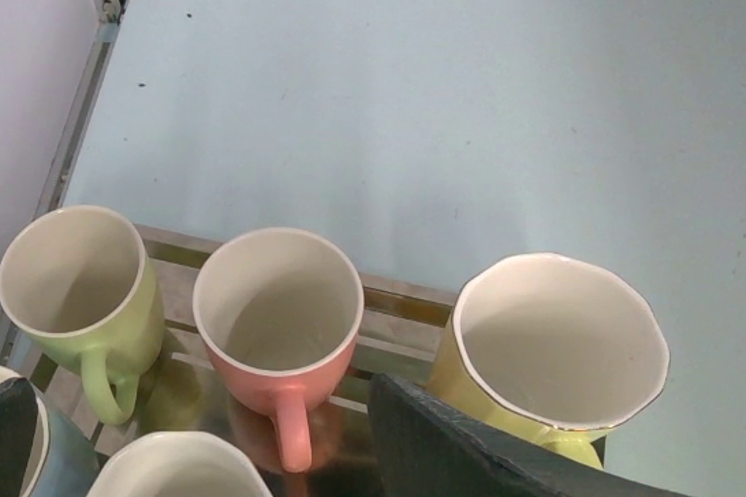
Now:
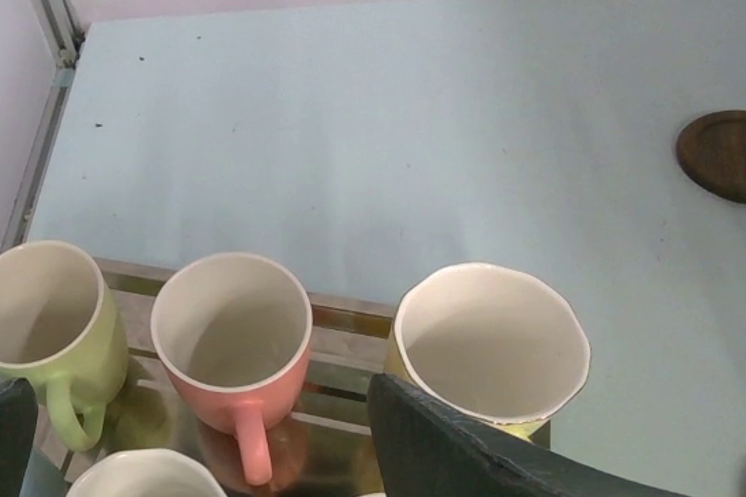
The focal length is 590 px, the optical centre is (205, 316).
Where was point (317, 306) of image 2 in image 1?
[366, 288]
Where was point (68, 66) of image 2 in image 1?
[112, 20]
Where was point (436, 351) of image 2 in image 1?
[496, 344]
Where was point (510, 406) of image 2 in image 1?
[572, 410]
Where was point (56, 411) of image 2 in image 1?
[90, 383]
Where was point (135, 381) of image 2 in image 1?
[170, 354]
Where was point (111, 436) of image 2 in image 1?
[143, 407]
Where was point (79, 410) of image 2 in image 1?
[113, 381]
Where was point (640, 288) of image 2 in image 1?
[716, 287]
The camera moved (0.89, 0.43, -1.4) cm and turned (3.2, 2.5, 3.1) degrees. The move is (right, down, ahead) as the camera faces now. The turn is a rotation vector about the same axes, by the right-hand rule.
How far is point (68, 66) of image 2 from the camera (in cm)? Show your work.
Match in image 1: (112, 20)
Lens distortion: small
Without the rotation = (112, 20) rotated by (-3.2, -2.5, -3.1) degrees = (73, 64)
Disparity in x = 73 - 68 = 5 px, too small to triangulate
Estimated depth ≈ 62.1 cm
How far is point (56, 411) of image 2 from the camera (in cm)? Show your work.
Match in image 1: (90, 383)
Lens distortion: small
Without the rotation = (90, 383) rotated by (-3.2, -2.5, -3.1) degrees = (67, 424)
Disparity in y = 424 - 411 = 13 px
Pixels from centre = 424 - 316 = 108 px
Depth = (focal length · move down - pixels from centre · move ahead) / disparity = (590 · 0.43 - 108 · (-1.4)) / 13 = (253.7 - (-151.2)) / 13 = 404.9 / 13 = 31.1 cm
